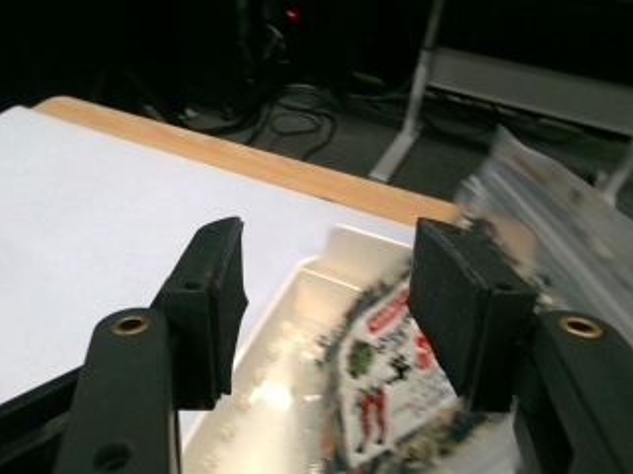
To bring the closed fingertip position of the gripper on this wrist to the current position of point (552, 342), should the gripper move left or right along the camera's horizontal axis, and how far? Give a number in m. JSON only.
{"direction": "right", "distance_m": 0.033}

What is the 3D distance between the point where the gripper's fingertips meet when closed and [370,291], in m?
0.22

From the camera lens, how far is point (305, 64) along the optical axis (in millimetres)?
2082

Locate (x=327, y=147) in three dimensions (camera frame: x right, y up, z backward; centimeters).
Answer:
(4.2, 37.1, -177.8)

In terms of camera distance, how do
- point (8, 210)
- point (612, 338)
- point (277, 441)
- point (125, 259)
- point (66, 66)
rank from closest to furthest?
point (612, 338) < point (277, 441) < point (125, 259) < point (8, 210) < point (66, 66)

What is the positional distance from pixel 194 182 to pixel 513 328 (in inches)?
20.03

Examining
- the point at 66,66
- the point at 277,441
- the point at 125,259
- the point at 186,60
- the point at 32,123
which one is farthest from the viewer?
the point at 186,60

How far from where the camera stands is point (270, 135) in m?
1.82

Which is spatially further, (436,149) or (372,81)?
(372,81)

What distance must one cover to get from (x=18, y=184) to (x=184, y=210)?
226 mm

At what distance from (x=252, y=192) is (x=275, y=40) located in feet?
5.39

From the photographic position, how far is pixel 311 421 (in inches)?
13.13

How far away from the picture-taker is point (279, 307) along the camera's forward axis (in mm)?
359

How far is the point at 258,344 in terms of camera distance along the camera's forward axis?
0.34 m

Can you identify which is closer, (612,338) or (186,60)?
(612,338)

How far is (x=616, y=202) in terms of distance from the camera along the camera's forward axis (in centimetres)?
159.4

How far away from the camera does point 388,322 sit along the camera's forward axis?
11.14 inches

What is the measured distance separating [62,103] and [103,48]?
3.248ft

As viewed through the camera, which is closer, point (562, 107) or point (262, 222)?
point (262, 222)

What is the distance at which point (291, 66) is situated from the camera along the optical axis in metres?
2.07

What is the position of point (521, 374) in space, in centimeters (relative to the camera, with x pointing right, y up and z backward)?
(3.4, -2.3, -7.4)

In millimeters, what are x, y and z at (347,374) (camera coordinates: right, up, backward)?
(20, -90, -283)

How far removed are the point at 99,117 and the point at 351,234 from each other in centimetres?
53.1

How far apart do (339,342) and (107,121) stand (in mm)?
565

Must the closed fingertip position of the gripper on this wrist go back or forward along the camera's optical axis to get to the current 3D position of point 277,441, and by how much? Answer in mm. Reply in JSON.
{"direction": "forward", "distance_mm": 210}

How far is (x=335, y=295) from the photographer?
0.36 meters

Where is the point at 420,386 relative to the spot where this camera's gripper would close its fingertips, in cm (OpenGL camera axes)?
(5.4, -7.4, -12.3)
